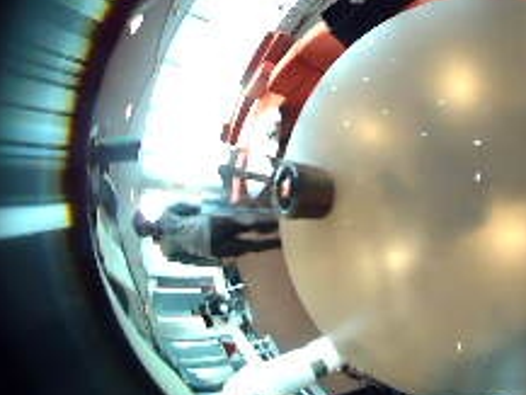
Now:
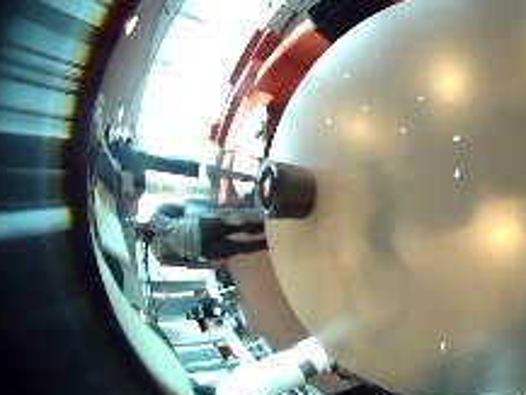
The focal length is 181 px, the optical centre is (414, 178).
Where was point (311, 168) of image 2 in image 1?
[330, 169]
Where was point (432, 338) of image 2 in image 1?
[447, 338]
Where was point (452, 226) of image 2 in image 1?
[469, 227]
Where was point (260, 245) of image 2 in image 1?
[270, 245]
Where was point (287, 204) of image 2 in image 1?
[306, 204]
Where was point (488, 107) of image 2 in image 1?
[505, 112]
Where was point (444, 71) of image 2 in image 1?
[462, 76]
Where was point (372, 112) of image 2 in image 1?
[391, 115]
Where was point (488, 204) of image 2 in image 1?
[501, 207]
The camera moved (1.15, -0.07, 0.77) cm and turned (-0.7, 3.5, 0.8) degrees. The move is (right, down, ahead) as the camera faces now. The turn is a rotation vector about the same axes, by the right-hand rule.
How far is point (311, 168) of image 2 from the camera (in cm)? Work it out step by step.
Same point in image 1: (330, 169)
Lens distortion: too large to triangulate
Depth ~ 37.2 cm
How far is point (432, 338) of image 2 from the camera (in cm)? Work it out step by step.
Same point in image 1: (447, 338)
Lens distortion: too large to triangulate
Depth ~ 22.4 cm
